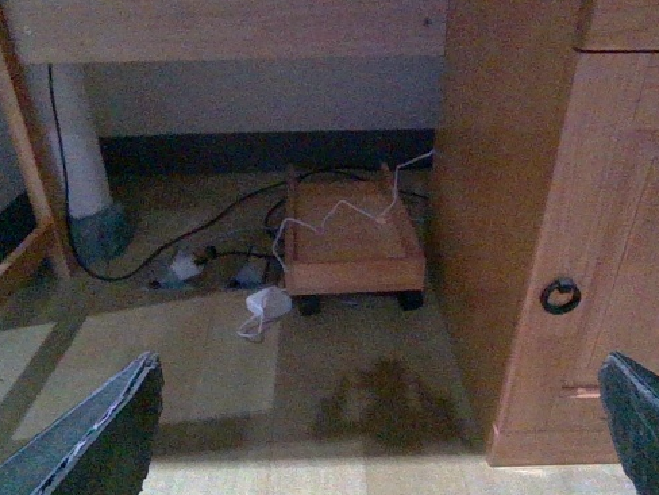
Pixel <270, 386> is at a depth of 33 in.
Judging by eye, the small wheeled wooden stand at <349, 246> is 43 in from the camera.
The depth of pixel <219, 310> is 39 in.
From pixel <651, 350> to the small wheeled wooden stand at <349, 246> it is 24 in.
